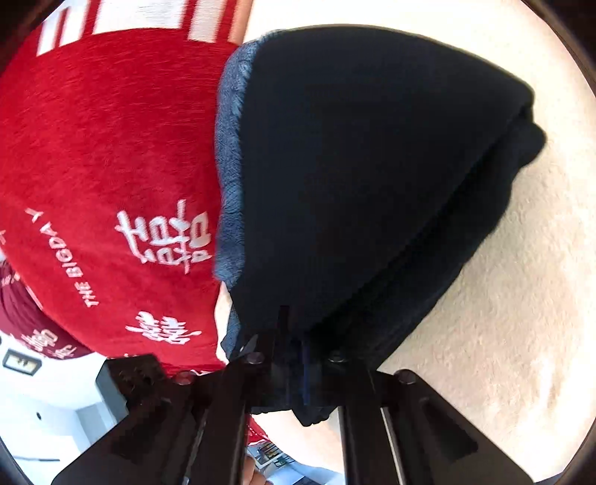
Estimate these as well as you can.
<question>Tell me how far into the scene the point at (181, 70) sits, measured from the camera. Answer in inches.</question>
<answer>5.4 inches, roughly.</answer>
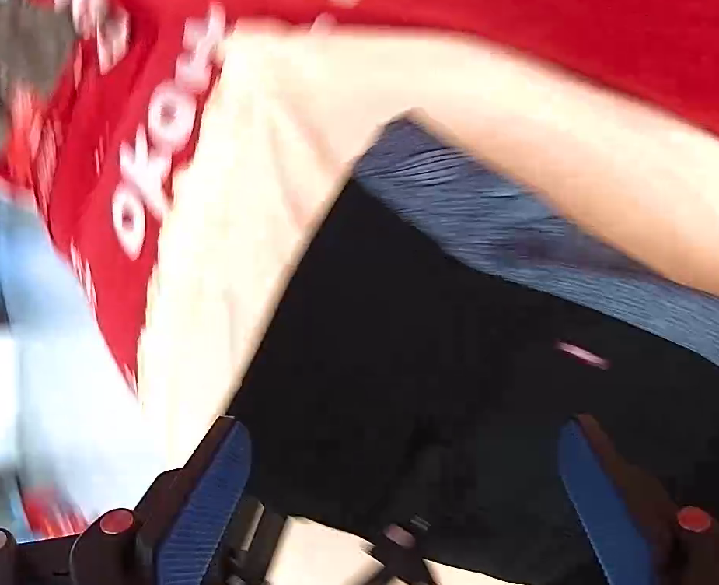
<question>Tell me how far into the scene the point at (392, 364) sits, measured from the camera. Answer in inches.</question>
<answer>9.2 inches, roughly.</answer>
